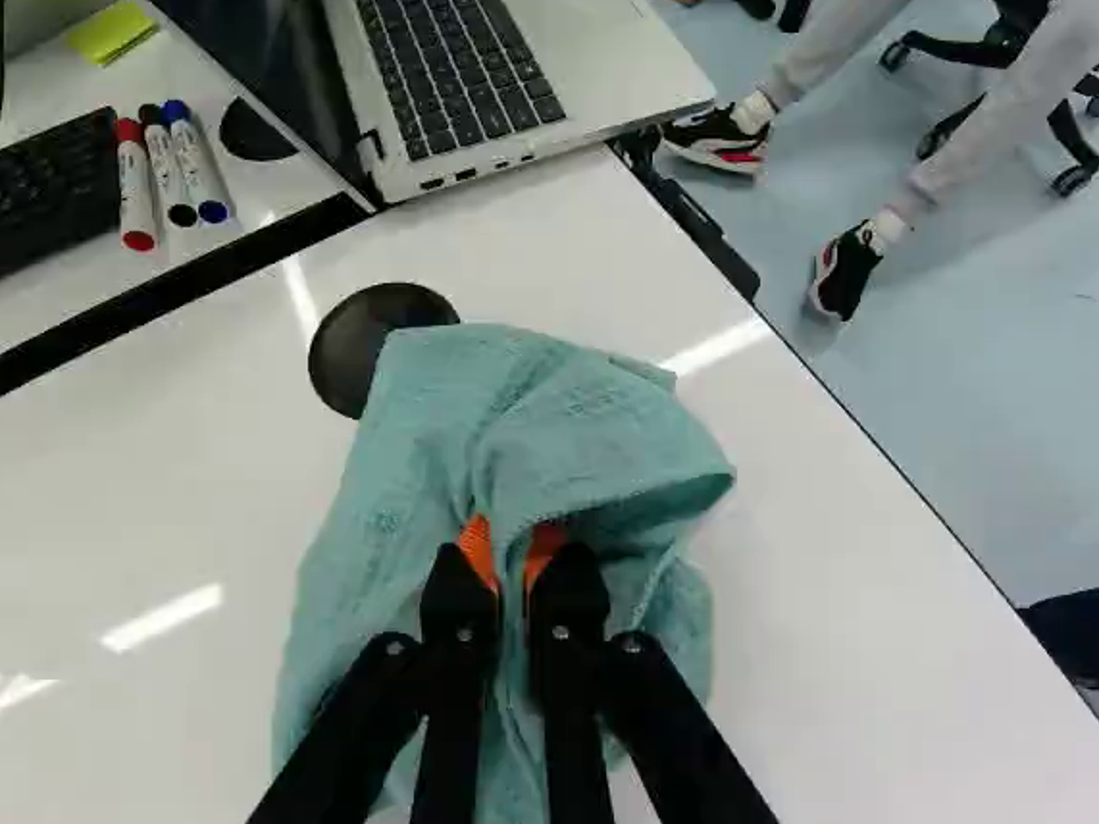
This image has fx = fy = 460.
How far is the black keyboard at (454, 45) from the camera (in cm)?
33.1
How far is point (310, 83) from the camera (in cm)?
27.7
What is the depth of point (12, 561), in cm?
23.5
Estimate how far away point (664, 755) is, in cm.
10.0
